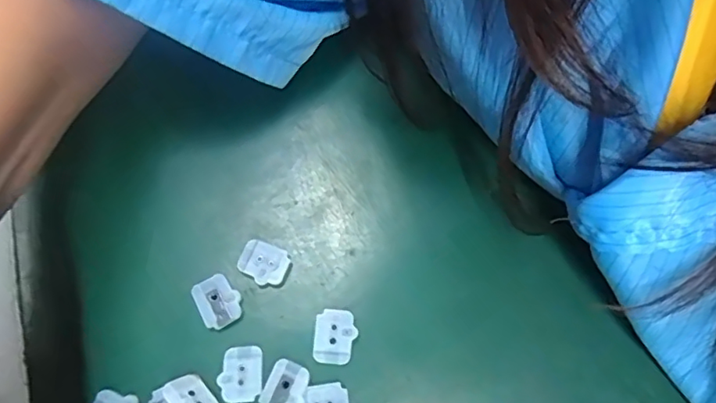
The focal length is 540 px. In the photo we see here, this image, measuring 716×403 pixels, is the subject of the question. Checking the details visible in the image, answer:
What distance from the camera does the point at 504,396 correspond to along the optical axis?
22.3cm

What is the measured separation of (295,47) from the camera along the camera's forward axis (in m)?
0.245

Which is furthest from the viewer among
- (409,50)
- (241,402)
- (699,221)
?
(409,50)

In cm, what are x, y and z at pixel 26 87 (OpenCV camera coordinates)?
(-11.0, -3.8, 18.1)

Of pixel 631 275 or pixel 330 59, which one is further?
pixel 330 59

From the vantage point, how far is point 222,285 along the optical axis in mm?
237

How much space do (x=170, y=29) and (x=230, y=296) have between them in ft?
0.366

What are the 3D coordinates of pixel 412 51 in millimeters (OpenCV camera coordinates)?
(25, -69, 248)

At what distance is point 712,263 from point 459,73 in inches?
4.30

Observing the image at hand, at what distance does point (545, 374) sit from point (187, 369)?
0.481ft

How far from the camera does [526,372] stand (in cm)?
22.6

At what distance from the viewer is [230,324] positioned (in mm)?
233

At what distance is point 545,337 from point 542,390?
0.070 ft

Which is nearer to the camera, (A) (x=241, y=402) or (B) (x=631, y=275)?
(B) (x=631, y=275)

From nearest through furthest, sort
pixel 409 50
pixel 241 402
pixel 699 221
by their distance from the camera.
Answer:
pixel 699 221 → pixel 241 402 → pixel 409 50

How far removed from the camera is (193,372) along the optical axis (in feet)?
0.740

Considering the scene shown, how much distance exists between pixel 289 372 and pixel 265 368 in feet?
0.035

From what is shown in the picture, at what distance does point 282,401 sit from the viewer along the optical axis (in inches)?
8.59

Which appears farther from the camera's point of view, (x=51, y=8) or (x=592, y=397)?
(x=592, y=397)

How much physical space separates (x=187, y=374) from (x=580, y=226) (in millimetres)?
164

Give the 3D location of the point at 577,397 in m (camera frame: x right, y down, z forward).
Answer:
(0.089, 0.079, 0.221)

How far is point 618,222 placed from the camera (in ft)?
0.609

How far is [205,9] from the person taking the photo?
216 millimetres
